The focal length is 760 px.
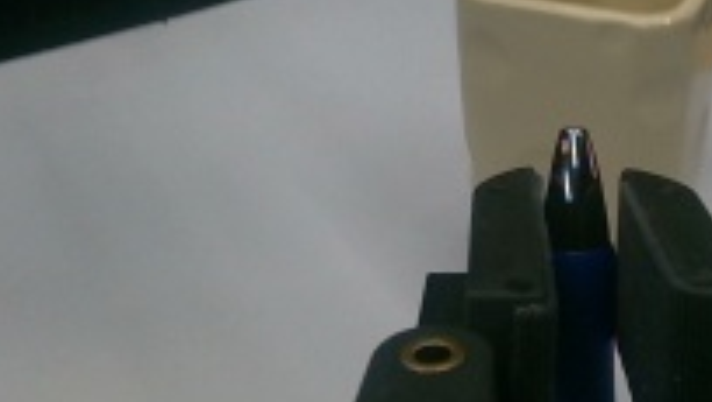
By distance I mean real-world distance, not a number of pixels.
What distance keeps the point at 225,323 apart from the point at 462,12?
14.2 centimetres

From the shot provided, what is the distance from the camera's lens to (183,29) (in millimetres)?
492

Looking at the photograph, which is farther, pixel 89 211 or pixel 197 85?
pixel 197 85

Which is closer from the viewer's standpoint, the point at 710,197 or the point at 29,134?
the point at 710,197

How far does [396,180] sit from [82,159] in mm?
152

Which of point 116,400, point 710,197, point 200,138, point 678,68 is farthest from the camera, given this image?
point 200,138

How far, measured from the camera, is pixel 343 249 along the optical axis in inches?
12.43

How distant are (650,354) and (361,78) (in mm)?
358

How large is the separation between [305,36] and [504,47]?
0.246 m

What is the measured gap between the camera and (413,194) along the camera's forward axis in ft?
1.109

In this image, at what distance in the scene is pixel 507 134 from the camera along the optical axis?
0.861 feet

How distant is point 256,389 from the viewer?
26.7 cm

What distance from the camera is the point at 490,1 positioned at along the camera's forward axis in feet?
0.773

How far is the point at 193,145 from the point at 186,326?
12.0 centimetres

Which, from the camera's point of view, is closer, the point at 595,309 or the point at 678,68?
the point at 595,309

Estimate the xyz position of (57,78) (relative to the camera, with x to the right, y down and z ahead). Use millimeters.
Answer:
(-163, -69, 457)

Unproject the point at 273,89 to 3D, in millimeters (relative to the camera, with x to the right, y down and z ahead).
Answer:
(-42, -60, 422)

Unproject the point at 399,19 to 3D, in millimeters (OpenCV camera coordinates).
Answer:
(29, -114, 478)

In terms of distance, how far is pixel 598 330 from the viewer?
8.9 centimetres

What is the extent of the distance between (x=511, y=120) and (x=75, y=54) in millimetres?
314

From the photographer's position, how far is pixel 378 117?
1.281 ft

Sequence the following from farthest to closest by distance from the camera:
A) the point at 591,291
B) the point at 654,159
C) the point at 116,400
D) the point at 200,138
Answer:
1. the point at 200,138
2. the point at 116,400
3. the point at 654,159
4. the point at 591,291

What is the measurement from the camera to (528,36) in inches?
9.17
